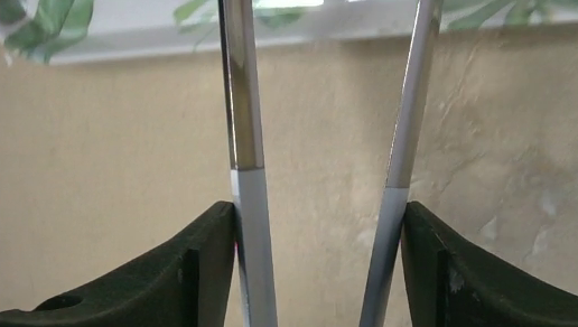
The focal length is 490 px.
[request] Which is the far one, pixel (481, 259) or pixel (365, 198)?
[reply] pixel (365, 198)
[request] Which is the far one, pixel (334, 246) or pixel (238, 27)?
[reply] pixel (334, 246)
[request] Which is the far one, pixel (533, 87) or pixel (248, 249)?
[reply] pixel (533, 87)
[request] What depth does the camera see pixel (478, 102) at?
[reply] 18.1 centimeters
